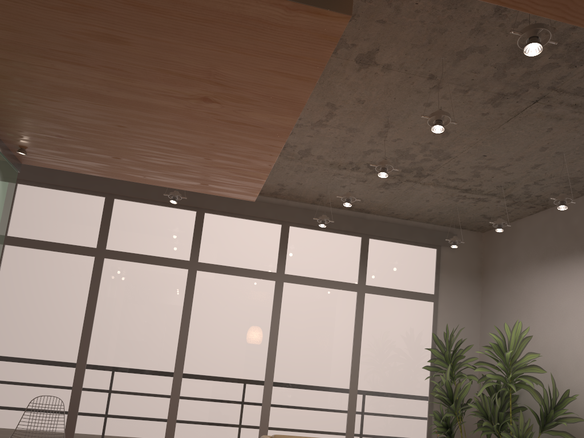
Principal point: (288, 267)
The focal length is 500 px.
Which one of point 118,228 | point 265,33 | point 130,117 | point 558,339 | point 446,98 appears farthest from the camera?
point 118,228

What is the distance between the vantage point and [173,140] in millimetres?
2734

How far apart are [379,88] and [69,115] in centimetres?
201

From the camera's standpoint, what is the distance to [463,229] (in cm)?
657

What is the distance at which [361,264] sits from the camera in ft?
20.3

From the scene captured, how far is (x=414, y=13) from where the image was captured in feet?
8.82

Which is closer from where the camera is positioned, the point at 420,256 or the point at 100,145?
the point at 100,145

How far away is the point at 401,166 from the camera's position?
475 centimetres

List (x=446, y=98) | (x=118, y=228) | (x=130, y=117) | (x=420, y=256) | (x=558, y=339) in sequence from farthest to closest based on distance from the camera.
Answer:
(x=420, y=256), (x=118, y=228), (x=558, y=339), (x=446, y=98), (x=130, y=117)

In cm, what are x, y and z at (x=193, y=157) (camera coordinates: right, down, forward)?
(-56, -65, 294)

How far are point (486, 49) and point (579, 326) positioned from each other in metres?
3.10

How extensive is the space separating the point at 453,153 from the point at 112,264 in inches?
146

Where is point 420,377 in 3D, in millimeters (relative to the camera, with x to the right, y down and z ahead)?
(1606, 1341, 6141)

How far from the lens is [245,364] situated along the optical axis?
5728mm

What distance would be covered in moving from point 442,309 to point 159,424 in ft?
12.0

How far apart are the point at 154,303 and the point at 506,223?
148 inches

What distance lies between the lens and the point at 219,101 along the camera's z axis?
88.5 inches

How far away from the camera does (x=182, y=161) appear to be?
119 inches

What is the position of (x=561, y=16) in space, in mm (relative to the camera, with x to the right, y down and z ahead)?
(953, -875, 1755)

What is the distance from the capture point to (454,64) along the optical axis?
3.09 meters

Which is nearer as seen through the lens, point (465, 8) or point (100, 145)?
point (465, 8)

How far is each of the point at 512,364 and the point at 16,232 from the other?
17.1ft

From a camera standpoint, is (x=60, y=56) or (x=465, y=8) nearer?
(x=60, y=56)
